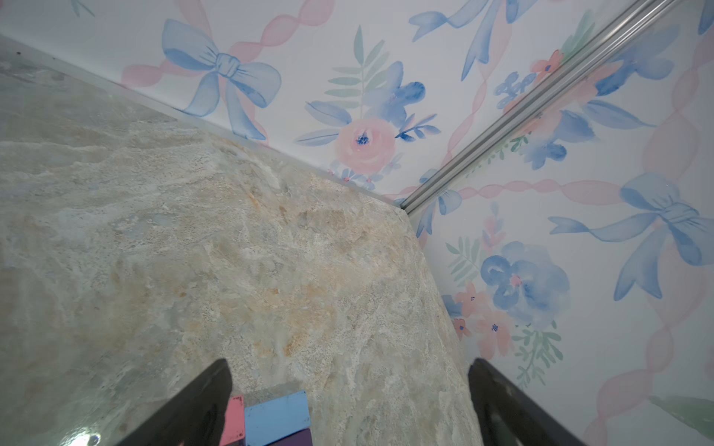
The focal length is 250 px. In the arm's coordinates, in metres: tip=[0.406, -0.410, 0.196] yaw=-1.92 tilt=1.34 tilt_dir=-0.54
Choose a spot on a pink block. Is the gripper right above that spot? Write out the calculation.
Pink block: pixel (234, 429)
Going straight down, the gripper lands at: (203, 437)
Offset right in the picture ≈ 0.017 m
Offset up in the picture ≈ 0.004 m
Picture right, in the arm's axes = (cos(yaw), sin(yaw)) = (cos(-1.92), sin(-1.92)) = (-0.342, -0.940)
Picture up, in the arm's axes = (-sin(yaw), cos(yaw)) = (0.940, -0.342)
Move = offset right × picture right + offset up × picture up = 0.017 × (-0.342, -0.940) + 0.004 × (0.940, -0.342) = (-0.002, -0.017) m
New position = tip + move = (0.406, -0.410) + (-0.002, -0.017) = (0.404, -0.427) m
Distance to move = √((-0.002)² + (-0.017)²) = 0.017 m
Lined up (within 0.02 m)? 0.017 < 0.02, so yes
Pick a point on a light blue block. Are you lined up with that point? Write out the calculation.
Light blue block: pixel (276, 419)
Going straight down, the gripper lands at: (203, 437)
Offset right in the picture ≈ 0.051 m
Offset up in the picture ≈ 0.014 m
Picture right, in the arm's axes = (cos(yaw), sin(yaw)) = (cos(-1.92), sin(-1.92)) = (-0.342, -0.940)
Picture up, in the arm's axes = (-sin(yaw), cos(yaw)) = (0.940, -0.342)
Move = offset right × picture right + offset up × picture up = 0.051 × (-0.342, -0.940) + 0.014 × (0.940, -0.342) = (-0.004, -0.053) m
New position = tip + move = (0.406, -0.410) + (-0.004, -0.053) = (0.402, -0.463) m
Distance to move = √((-0.004)² + (-0.053)²) = 0.053 m
Lined up (within 0.02 m)? 0.053 ≥ 0.02, so no
